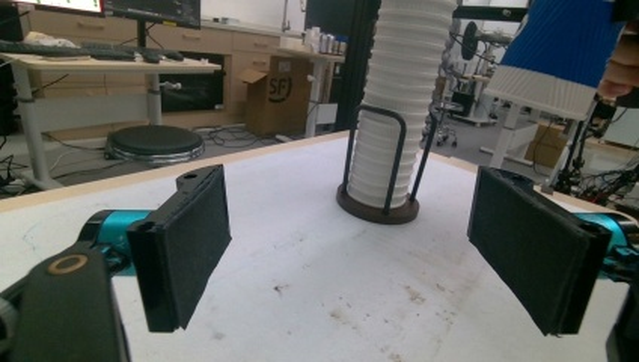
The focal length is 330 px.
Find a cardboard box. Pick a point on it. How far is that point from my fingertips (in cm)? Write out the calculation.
Where the fingertips would meet: at (349, 198), depth ≈ 11.2 cm
Cardboard box: at (278, 94), depth ≈ 261.1 cm
Ahead = object depth − fingertip depth = 261.1 − 11.2 = 249.9 cm
Right of the fingertips ≈ -33.4 cm
Down from the fingertips ≈ -68.6 cm
Total distance = √(ahead² + right² + down²) = √(249.9² + (-33.4)² + (-68.6)²) = 261.3 cm
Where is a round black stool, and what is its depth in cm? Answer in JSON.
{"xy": [155, 145], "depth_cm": 110.5}
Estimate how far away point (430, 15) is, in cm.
31.7
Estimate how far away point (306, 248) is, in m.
0.319
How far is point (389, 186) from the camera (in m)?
0.372
